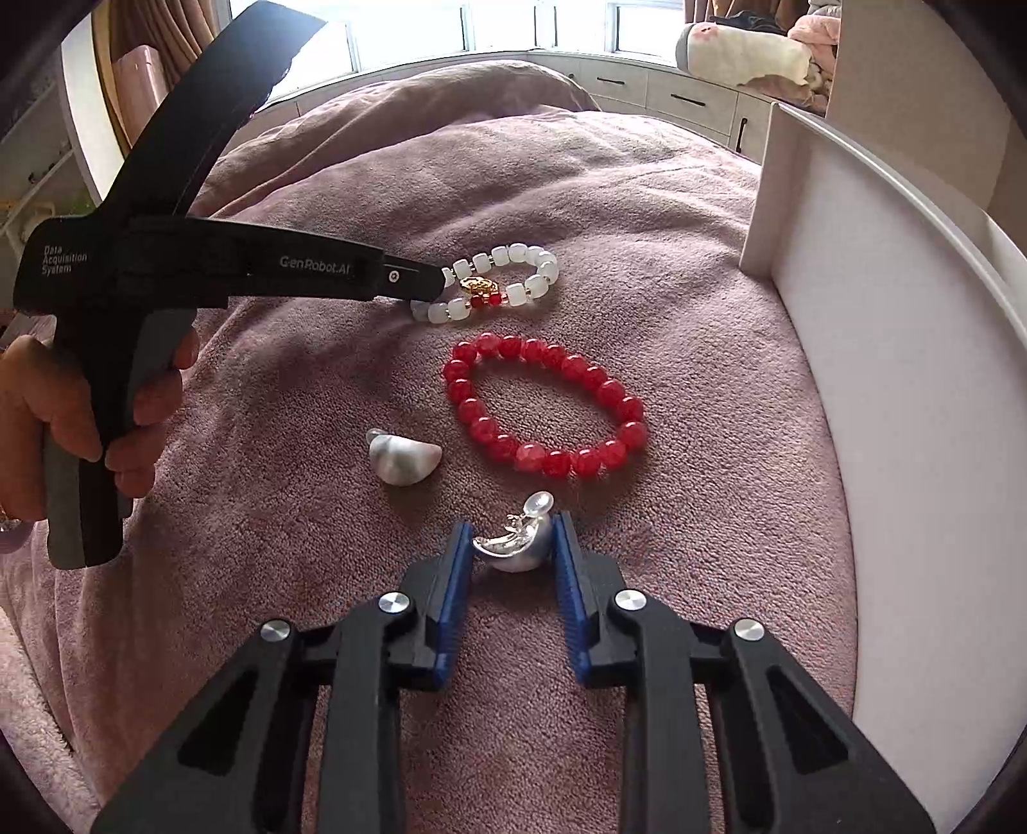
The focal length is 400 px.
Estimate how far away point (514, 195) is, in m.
0.23
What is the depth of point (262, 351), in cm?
16.5
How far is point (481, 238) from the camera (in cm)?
20.0
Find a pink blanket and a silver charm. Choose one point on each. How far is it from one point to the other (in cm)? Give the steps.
Pink blanket: pixel (269, 514), depth ≈ 12.0 cm
Silver charm: pixel (518, 551), depth ≈ 10.6 cm
Offset across the image ≈ 8.9 cm
Depth offset = 12.0 - 10.6 = 1.4 cm
Total distance = √(offset across the image² + depth offset²) = √(8.9² + 1.4²) = 9.0 cm
